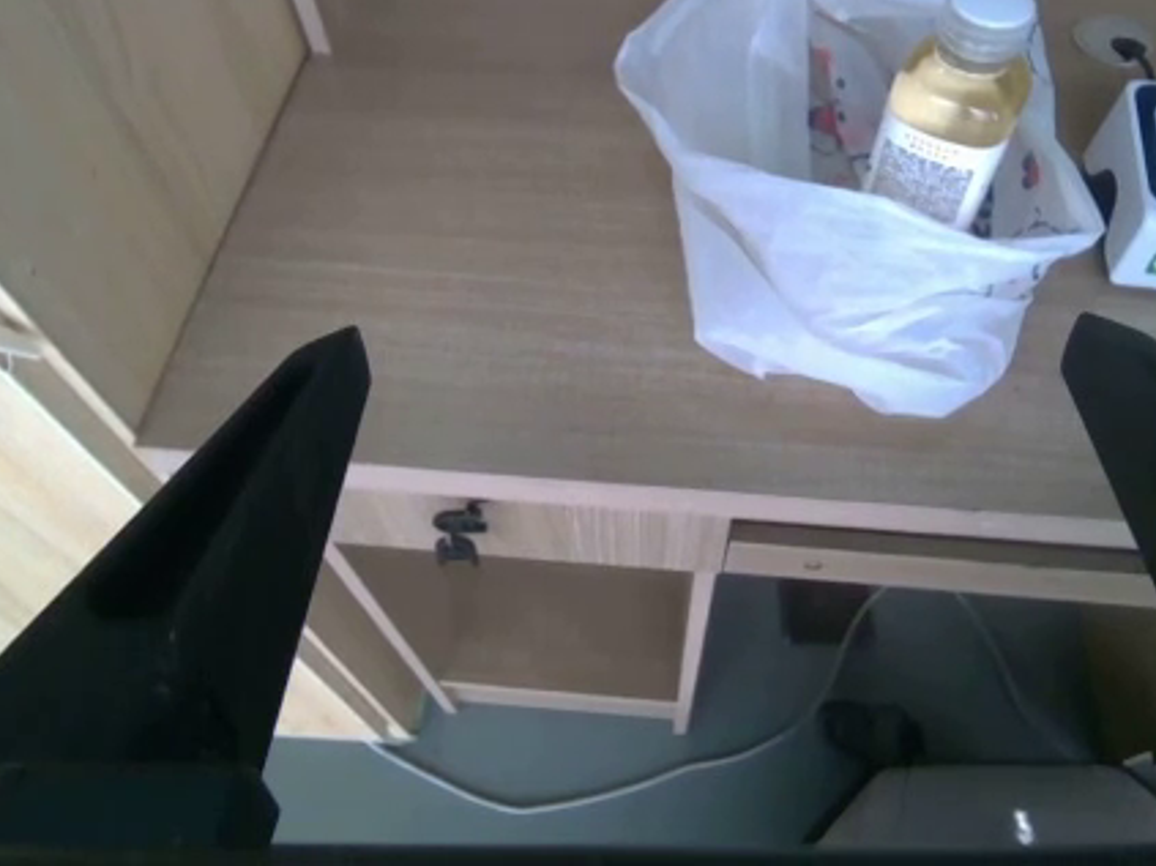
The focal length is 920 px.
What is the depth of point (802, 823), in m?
0.987
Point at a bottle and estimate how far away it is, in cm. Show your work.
Pixel: (960, 91)
Opposite edges: (902, 70), (1018, 118)
Apparent size = sqrt((1018 - 902)^2 + (118 - 70)^2) = 126 px
Real size ≈ 5.6 cm
Depth = focal length * real size / apparent size = 920 * 5.6 / 126 = 40.9 cm
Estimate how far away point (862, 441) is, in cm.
46.4
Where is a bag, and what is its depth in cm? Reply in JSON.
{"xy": [856, 296], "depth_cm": 43.0}
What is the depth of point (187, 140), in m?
0.497
